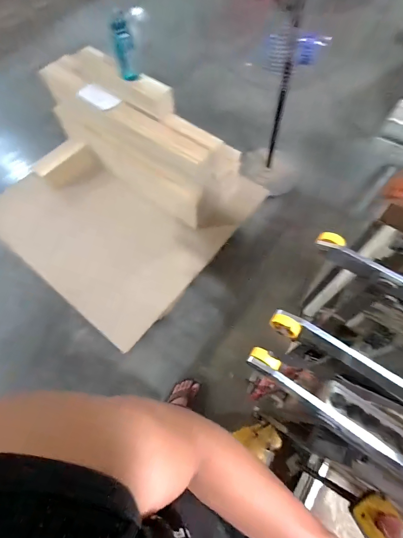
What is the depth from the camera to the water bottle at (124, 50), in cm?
120.9
